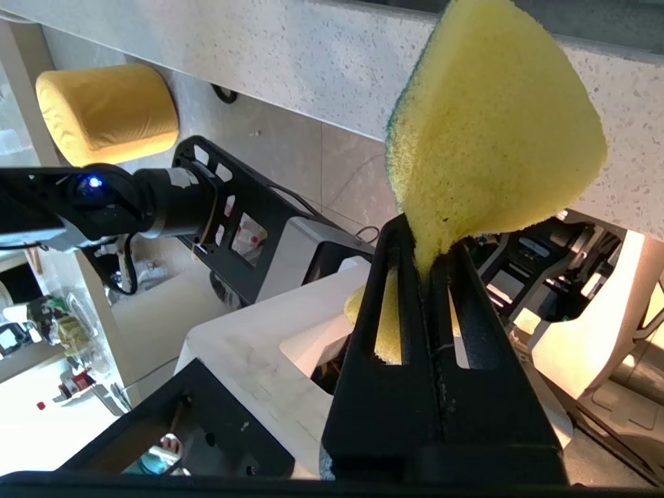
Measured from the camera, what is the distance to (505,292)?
0.955m

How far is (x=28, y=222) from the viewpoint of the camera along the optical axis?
1.463 ft

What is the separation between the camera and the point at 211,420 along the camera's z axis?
267 mm

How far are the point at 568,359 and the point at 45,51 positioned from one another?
3.574 meters

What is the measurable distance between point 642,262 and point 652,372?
504mm

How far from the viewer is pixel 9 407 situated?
11.053 feet

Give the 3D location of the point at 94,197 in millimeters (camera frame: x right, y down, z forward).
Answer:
(-249, -54, 494)

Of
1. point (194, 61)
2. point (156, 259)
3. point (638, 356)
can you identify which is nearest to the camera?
point (194, 61)

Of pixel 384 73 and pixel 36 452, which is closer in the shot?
pixel 384 73

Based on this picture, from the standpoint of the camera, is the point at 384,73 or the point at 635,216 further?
the point at 384,73

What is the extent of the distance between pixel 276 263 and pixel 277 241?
0.026 meters

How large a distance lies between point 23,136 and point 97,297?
1.579ft

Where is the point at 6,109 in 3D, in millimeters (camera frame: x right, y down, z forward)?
(-755, -325, 1111)

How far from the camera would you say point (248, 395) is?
0.898 feet

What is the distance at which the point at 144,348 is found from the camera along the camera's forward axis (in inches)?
64.34

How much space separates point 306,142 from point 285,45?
135.9cm

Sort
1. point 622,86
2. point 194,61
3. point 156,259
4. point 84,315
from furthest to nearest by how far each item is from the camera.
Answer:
point 156,259, point 84,315, point 194,61, point 622,86

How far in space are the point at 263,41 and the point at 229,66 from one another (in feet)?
0.216

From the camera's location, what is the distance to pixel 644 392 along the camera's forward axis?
1153 millimetres

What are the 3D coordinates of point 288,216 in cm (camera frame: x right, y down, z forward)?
(-5.2, -3.8, 54.0)

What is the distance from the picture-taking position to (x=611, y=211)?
270 millimetres

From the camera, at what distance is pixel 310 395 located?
0.950 ft
